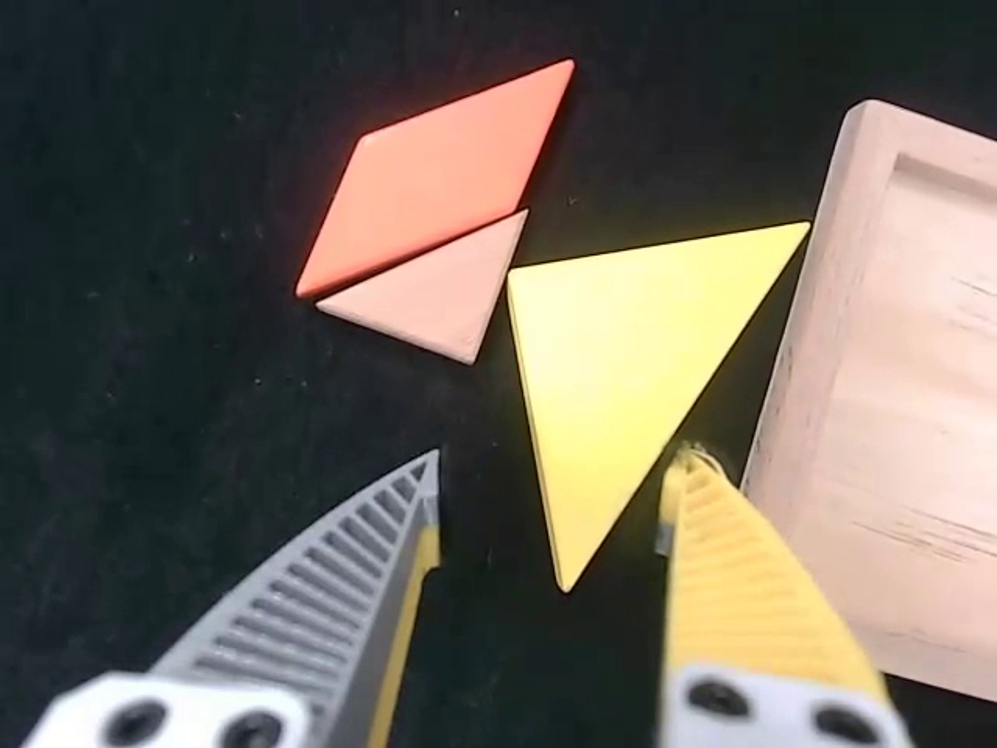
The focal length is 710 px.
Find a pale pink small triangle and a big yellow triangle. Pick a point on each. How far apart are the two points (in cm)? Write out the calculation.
Pale pink small triangle: pixel (440, 290), depth ≈ 14.4 cm
Big yellow triangle: pixel (623, 359), depth ≈ 14.8 cm
Offset in the image plane ≈ 4.1 cm
Depth offset = 14.8 - 14.4 = 0.4 cm
Distance = √(offset in the image plane² + depth offset²) = √(4.1² + 0.4²) = 4.1 cm
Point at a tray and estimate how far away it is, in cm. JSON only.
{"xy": [888, 391], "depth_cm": 15.9}
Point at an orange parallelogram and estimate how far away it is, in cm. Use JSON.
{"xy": [438, 173], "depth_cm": 14.4}
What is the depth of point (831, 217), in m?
0.156
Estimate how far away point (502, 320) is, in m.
0.152
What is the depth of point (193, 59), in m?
0.148
